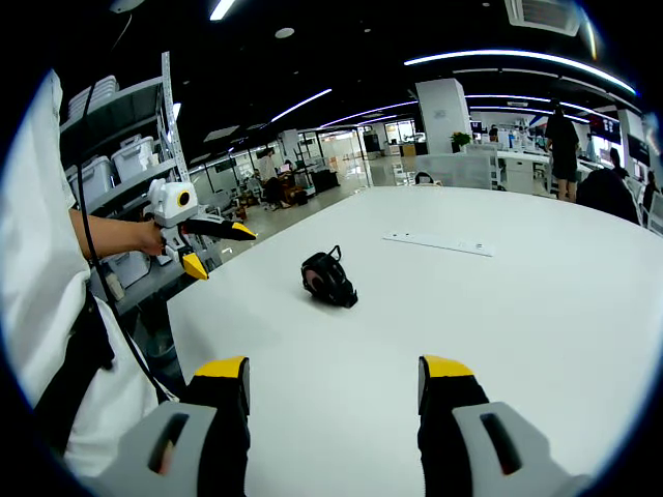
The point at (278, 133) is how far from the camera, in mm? Roughly 5163 millimeters.
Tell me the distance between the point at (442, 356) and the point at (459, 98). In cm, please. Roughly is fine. roughly 558 centimeters
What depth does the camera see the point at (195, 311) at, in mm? 475 millimeters.
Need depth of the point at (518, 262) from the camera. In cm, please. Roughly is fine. Close to 34 centimeters.
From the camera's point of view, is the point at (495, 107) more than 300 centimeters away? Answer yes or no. Yes.
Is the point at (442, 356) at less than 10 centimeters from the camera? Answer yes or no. No.
